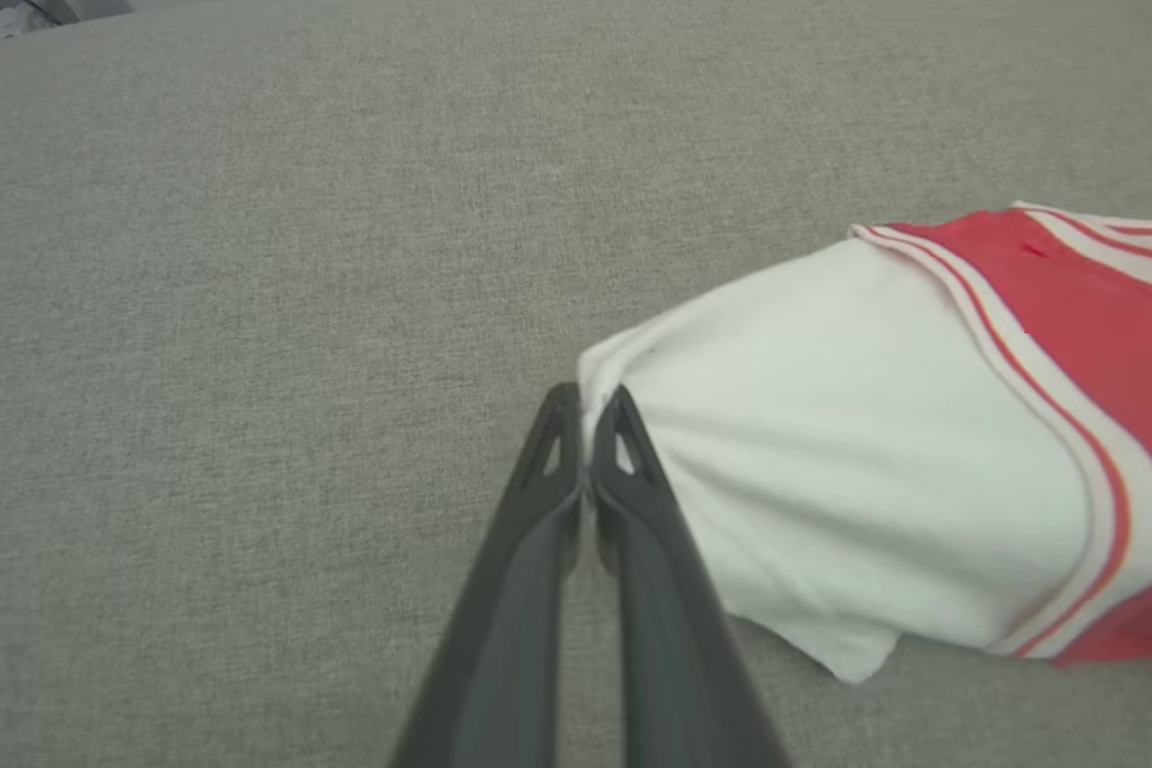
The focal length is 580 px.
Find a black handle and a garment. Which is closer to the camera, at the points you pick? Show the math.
Black handle: at (707, 763), depth ~ 5.1 cm
Garment: at (988, 418), depth ~ 14.5 cm
Compare the depths: 5.1 < 14.5
Closer to the camera: black handle
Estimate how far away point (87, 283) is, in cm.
19.7
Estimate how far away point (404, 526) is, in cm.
16.6
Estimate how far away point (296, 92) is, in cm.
23.4
